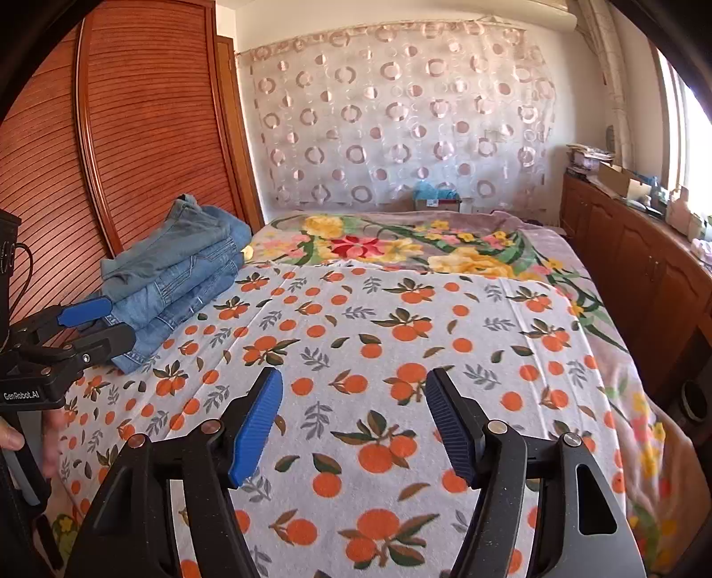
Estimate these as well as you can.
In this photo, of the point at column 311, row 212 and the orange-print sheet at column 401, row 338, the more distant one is the point at column 311, row 212.
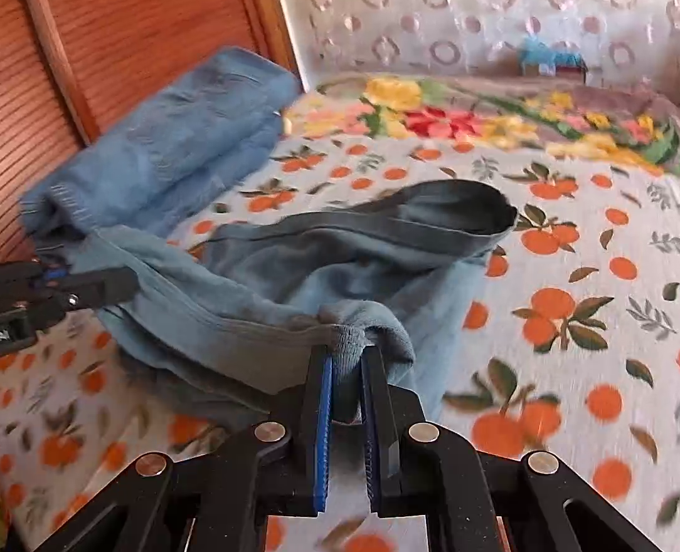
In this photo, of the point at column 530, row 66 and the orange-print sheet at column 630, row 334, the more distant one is the point at column 530, row 66.
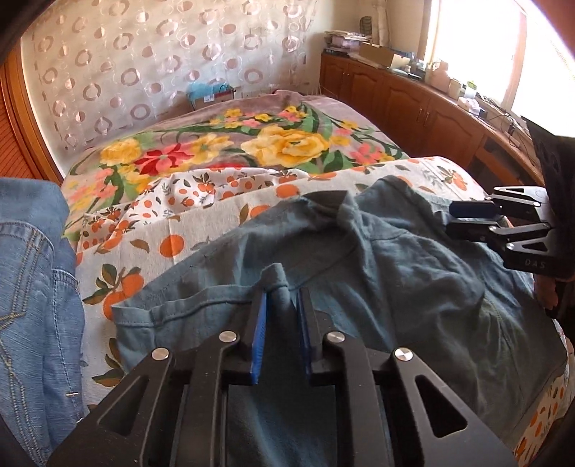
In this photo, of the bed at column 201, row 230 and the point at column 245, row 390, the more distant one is the bed at column 201, row 230.
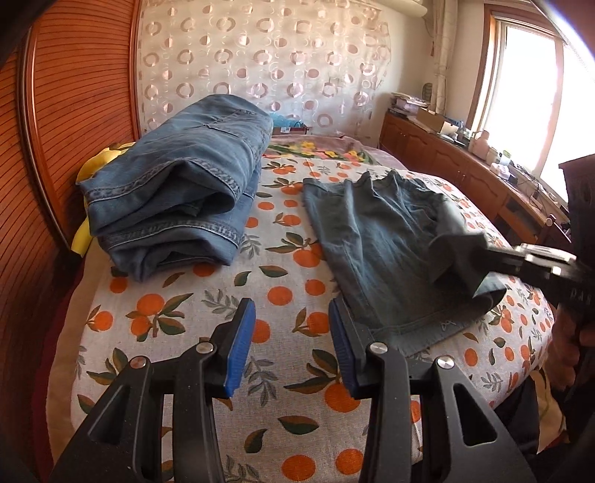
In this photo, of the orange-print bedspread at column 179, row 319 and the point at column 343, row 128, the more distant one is the point at column 343, row 128.
